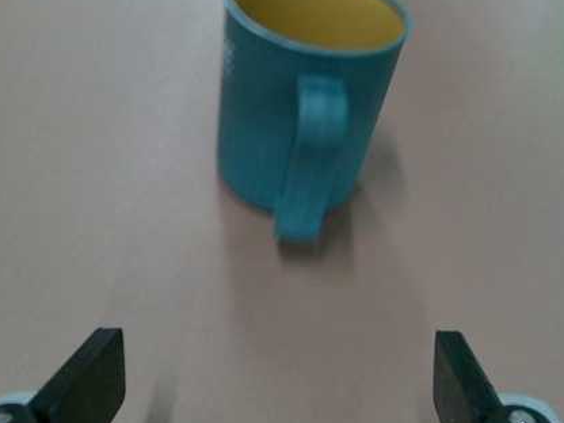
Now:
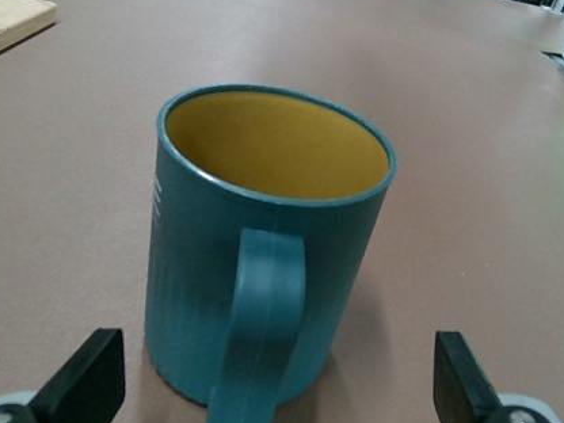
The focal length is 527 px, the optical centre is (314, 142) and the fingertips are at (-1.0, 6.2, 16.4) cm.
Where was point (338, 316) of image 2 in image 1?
[366, 145]
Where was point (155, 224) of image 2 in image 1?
[226, 78]
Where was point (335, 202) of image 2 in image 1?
[365, 53]
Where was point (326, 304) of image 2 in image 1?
[357, 133]
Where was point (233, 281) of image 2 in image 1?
[296, 109]
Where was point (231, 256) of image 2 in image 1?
[289, 97]
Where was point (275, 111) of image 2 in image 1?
out of view
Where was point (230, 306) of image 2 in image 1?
[294, 127]
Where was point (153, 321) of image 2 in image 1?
[229, 150]
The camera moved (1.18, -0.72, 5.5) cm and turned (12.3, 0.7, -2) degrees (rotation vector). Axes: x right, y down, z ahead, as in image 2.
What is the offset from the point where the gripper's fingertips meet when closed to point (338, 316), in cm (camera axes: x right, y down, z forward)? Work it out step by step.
In image 1: (366, 145)
Lens distortion: small
Without the rotation = (366, 145) rotated by (-12.3, -0.7, 2) degrees = (359, 262)
Shift in y = 262 - 316 = -54 px
Pixels from centre = 262 - 142 = 120 px
Depth = (focal length * move down - pixels from centre * move ahead) / shift = (527 * (-0.72) - 120 * 5.5) / (-54) = (-379.44 - 660) / (-54) = -1039.44 / (-54) = 19.2 cm
Right of the camera = (x - centre x) * depth / focal length = (338 - 314) * 19.2 / 527 = 0.9 cm
Down from the camera = (y - centre y) * depth / focal length = (316 - 142) * 19.2 / 527 = 6.3 cm
From the fingertips = (right, down, depth) - fingertips = (0.9, 6.3, 19.2) - (-1.0, 6.2, 16.4) = (1.9, 0.1, 2.8) cm
Would the fingertips close on that exact spot? no
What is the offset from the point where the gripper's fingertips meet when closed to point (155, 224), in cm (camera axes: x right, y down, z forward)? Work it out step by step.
In image 1: (226, 78)
Lens distortion: small
Without the rotation = (226, 78) rotated by (-12.3, -0.7, 2) degrees = (220, 188)
Shift in x = 220 - 155 = 65 px
Pixels from centre = 220 - 314 = -94 px
Depth = (focal length * move right - pixels from centre * move ahead) / shift = (527 * 1.18 - (-94) * 5.5) / 65 = (621.86 - (-517)) / 65 = 1138.86 / 65 = 17.5 cm
Right of the camera = (x - centre x) * depth / focal length = (155 - 314) * 17.5 / 527 = -5.3 cm
Down from the camera = (y - centre y) * depth / focal length = (224 - 142) * 17.5 / 527 = 2.7 cm
From the fingertips = (right, down, depth) - fingertips = (-5.3, 2.7, 17.5) - (-1.0, 6.2, 16.4) = (-4.3, -3.5, 1.1) cm
Would the fingertips close on that exact spot? no
